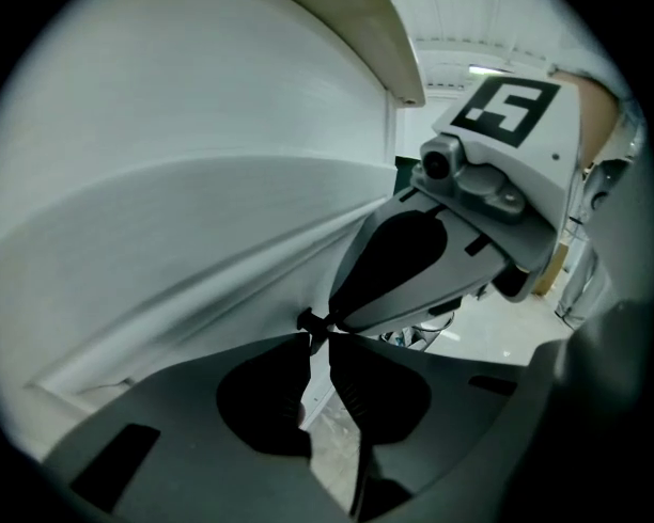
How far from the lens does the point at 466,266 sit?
0.062 meters

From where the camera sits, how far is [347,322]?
95mm

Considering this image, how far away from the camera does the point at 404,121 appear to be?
1881 mm

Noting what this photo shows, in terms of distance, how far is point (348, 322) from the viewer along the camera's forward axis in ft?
0.311

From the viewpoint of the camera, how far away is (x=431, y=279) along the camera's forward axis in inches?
2.80

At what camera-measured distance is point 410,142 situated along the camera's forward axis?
201.5 cm

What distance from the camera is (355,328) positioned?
0.092 metres
